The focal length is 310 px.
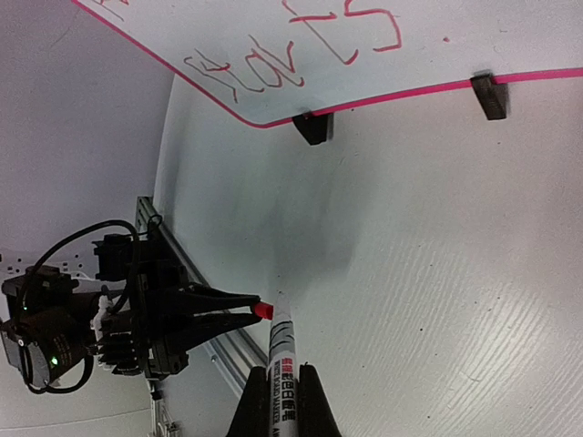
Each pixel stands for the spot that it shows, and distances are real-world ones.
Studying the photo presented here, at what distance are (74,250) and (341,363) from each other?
524mm

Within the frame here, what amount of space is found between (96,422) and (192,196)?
4.992ft

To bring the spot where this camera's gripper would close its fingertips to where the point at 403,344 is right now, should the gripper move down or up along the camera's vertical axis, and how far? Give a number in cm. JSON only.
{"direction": "down", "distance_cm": 4.6}

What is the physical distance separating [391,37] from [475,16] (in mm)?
51

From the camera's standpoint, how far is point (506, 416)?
0.481ft

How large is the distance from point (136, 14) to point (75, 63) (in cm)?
48.4

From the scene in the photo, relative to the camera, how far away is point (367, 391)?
242 mm

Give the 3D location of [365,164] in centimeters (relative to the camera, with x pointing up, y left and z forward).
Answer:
(4.4, -6.5, 24.7)

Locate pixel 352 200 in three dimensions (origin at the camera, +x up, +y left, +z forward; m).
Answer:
(0.015, -0.057, 0.259)

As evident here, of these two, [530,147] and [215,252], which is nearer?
[530,147]

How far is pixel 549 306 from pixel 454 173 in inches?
4.23

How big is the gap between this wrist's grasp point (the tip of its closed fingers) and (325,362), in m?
0.21

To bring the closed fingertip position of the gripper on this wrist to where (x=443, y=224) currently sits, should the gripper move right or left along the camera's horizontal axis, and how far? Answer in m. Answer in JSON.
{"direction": "right", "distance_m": 0.105}

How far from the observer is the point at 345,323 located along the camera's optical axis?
0.868 ft

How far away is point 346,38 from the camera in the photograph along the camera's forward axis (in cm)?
16.5

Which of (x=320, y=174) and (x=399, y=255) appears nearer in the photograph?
(x=399, y=255)

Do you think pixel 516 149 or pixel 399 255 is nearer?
pixel 516 149

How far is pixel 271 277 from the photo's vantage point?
1.143 ft

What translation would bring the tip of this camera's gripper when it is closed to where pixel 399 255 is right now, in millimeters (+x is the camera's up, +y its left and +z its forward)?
(24, -83, 130)

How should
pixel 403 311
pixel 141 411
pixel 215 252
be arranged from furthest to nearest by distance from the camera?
pixel 141 411 → pixel 215 252 → pixel 403 311

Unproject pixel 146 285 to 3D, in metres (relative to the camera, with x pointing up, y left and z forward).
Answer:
(-0.055, 0.114, 0.236)

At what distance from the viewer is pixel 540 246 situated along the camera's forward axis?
14.3 cm

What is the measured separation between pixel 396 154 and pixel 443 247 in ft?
0.25

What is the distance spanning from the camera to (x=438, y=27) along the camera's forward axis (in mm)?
128

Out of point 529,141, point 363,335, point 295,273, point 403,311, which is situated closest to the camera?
point 529,141

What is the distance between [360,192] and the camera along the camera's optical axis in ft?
0.83

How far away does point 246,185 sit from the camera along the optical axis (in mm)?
387
